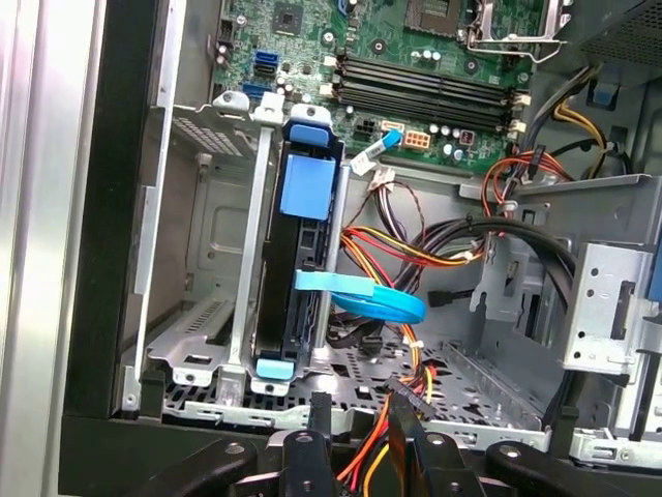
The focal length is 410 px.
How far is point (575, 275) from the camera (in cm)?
19.2
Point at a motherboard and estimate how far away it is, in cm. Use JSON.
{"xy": [389, 64], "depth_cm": 30.9}
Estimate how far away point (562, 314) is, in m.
0.244
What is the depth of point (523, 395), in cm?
26.5
